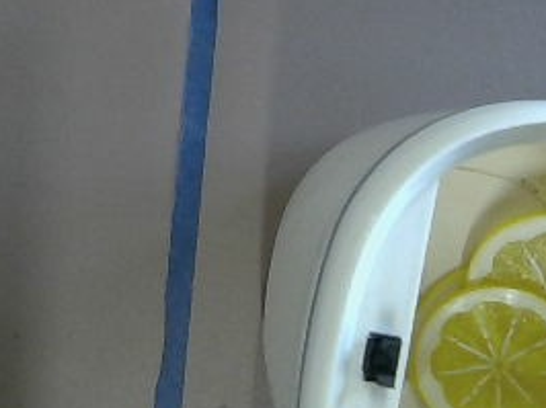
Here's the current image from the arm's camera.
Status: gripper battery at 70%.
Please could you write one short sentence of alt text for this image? A rounded white object with yellow lemon slices on its inner surface sits beside a blue strip on a greyish surface.
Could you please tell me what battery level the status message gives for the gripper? The gripper battery is at 70%.
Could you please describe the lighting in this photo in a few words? Rather dim, with soft shadows
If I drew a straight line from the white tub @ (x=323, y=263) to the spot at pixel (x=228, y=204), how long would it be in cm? Somewhere around 12.8 centimetres.
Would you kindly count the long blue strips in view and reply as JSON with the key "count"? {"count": 1}
